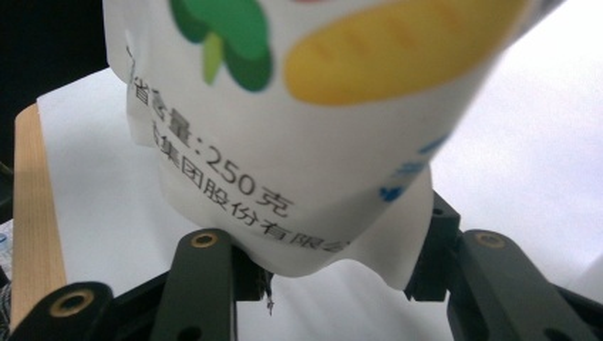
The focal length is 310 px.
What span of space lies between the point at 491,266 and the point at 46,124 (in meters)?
0.346

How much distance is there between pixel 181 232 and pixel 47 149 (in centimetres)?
16.8

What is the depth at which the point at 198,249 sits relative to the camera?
69 millimetres

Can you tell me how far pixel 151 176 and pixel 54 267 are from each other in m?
0.077

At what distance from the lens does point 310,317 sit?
12.1cm

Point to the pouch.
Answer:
[285,107]

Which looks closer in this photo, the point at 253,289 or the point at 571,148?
the point at 253,289

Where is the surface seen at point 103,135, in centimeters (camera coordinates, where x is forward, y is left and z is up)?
(24.4, 15.7, 2.7)

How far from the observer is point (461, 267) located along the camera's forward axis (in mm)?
67

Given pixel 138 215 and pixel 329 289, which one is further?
pixel 138 215

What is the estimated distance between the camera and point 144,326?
6.4cm

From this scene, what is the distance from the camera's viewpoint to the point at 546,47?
0.722ft

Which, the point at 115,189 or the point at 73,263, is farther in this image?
the point at 115,189

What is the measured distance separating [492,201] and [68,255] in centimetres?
21.7

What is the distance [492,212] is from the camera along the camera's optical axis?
0.456ft

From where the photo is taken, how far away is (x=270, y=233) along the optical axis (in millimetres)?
68

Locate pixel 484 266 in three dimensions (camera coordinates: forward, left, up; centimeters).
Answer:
(6.1, -3.6, -1.9)

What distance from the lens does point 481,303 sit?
2.27 inches
